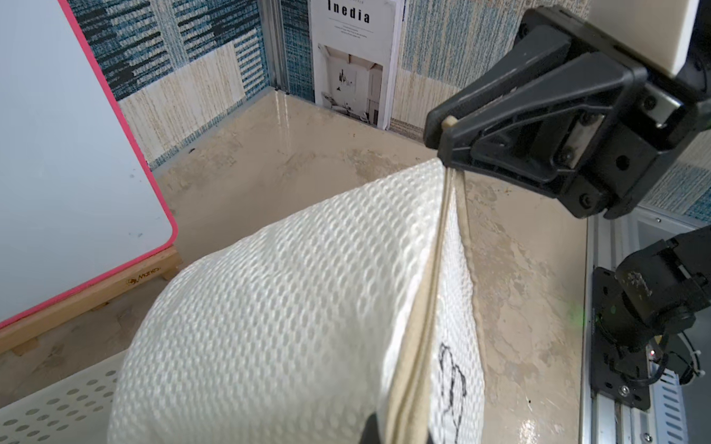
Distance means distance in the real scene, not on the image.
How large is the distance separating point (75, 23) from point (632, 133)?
412mm

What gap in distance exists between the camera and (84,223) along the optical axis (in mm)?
398

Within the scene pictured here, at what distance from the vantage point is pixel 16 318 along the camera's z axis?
0.40 m

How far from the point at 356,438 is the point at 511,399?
0.39 m

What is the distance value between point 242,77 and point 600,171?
75.0 cm

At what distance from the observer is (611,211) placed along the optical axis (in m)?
0.17

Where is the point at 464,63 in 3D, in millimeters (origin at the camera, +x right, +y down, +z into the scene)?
(204, -274, 641)

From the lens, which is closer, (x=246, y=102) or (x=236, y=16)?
(x=236, y=16)

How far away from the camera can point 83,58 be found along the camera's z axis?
1.112ft

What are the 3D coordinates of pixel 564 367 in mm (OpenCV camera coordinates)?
(277, 180, 434)

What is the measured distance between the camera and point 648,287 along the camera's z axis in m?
0.37

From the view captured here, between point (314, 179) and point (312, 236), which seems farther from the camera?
point (314, 179)

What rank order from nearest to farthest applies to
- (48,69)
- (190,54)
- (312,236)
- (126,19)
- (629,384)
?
(312,236)
(48,69)
(629,384)
(126,19)
(190,54)

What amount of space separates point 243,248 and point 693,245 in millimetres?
466

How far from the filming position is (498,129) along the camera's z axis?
0.15 m

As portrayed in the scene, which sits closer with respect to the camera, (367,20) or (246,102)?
(367,20)

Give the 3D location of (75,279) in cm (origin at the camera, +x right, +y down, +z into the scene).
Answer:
(-29.2, 5.8, 41.4)

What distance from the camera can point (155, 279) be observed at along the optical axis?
49.4 centimetres

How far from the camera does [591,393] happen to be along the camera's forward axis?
0.41 meters

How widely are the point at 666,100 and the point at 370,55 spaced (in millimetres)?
630

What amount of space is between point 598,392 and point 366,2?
681 mm

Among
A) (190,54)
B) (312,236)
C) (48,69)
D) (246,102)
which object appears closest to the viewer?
(312,236)

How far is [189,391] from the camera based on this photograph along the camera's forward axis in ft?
0.48
